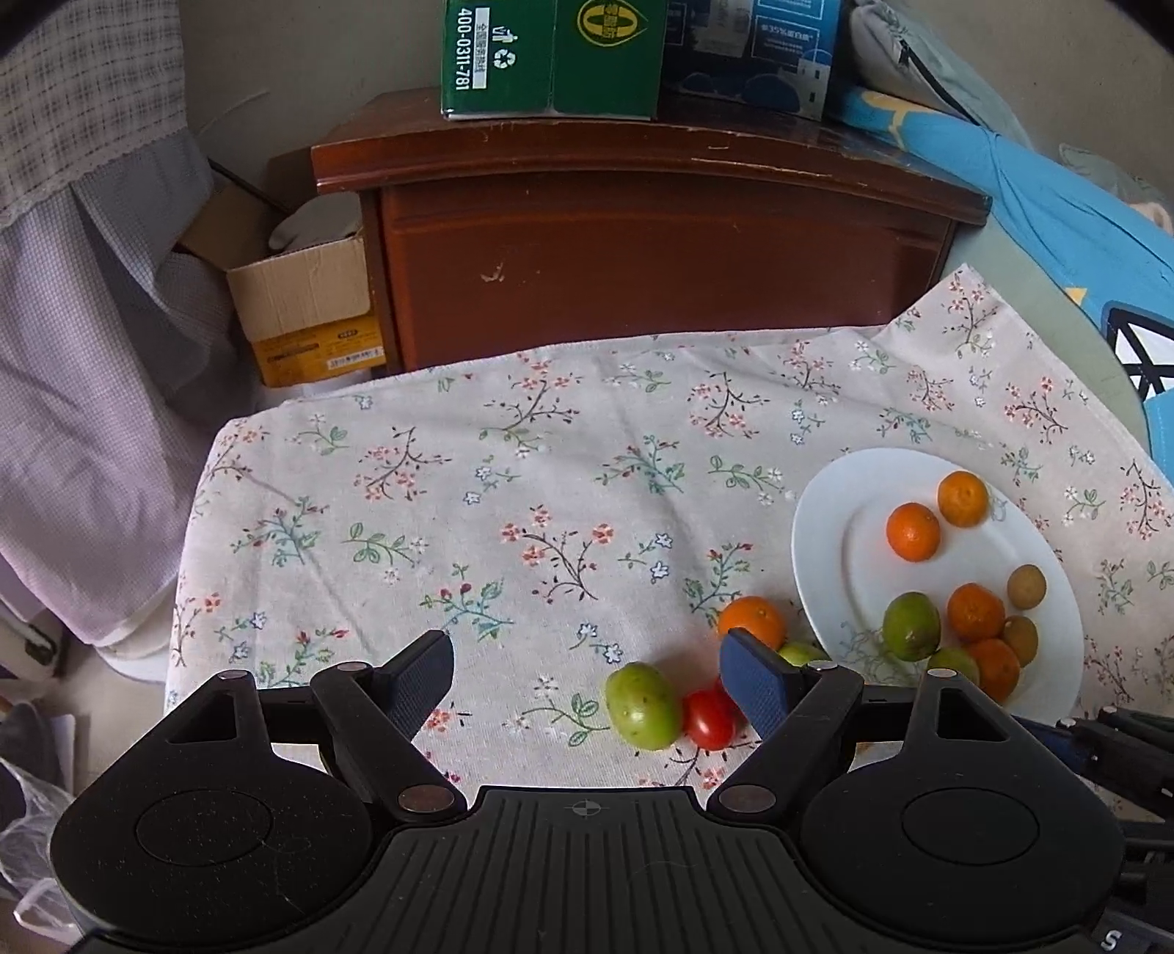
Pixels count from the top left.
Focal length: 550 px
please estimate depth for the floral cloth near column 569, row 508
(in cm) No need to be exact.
Roughly 29 centimeters from the viewpoint.
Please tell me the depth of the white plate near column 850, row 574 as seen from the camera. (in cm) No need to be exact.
That's 26 centimeters.
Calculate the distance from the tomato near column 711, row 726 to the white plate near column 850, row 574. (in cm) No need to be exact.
It comes to 12 centimeters.
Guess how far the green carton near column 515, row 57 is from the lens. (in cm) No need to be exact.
I'd estimate 21 centimeters.
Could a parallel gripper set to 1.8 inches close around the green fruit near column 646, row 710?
yes
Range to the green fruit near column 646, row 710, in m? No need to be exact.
About 0.19 meters from the camera.
